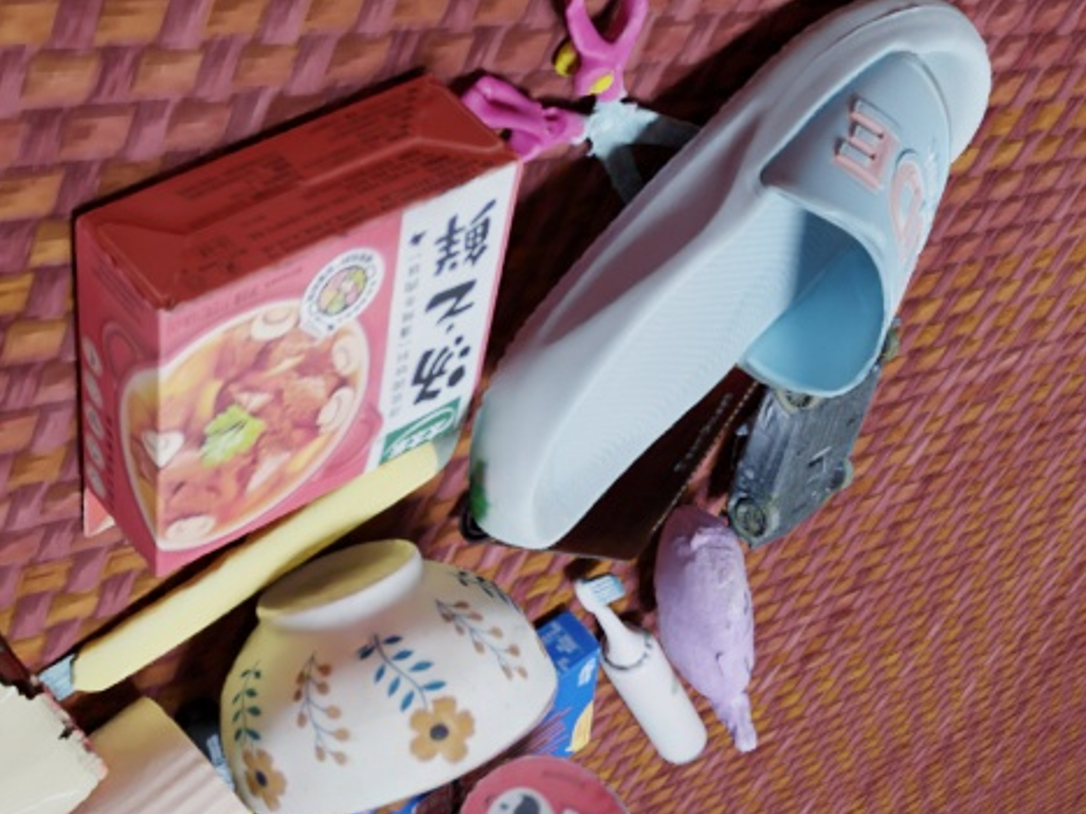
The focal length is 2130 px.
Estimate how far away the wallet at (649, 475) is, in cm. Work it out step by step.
Edge pixels: (459, 526), (761, 391)
Actual size ≈ 12.1 cm
Size in pixels = √((761 − 459)² + (526 − 391)²) = 331 px
Depth = focal length × actual size ÷ size in pixels = 2130 × 12.1 ÷ 331 = 77.9 cm
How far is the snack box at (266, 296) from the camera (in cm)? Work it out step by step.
Edge pixels: (76, 406), (513, 210)
Actual size ≈ 13.1 cm
Size in pixels = √((513 − 76)² + (406 − 210)²) = 479 px
Depth = focal length × actual size ÷ size in pixels = 2130 × 13.1 ÷ 479 = 58.3 cm
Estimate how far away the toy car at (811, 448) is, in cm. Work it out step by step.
Edge pixels: (896, 320), (749, 546)
Actual size ≈ 10.6 cm
Size in pixels = √((896 − 749)² + (546 − 320)²) = 270 px
Depth = focal length × actual size ÷ size in pixels = 2130 × 10.6 ÷ 270 = 83.6 cm
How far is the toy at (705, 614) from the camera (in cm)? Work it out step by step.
Edge pixels: (726, 522), (736, 747)
Actual size ≈ 9.3 cm
Size in pixels = √((736 − 726)² + (747 − 522)²) = 225 px
Depth = focal length × actual size ÷ size in pixels = 2130 × 9.3 ÷ 225 = 88.0 cm
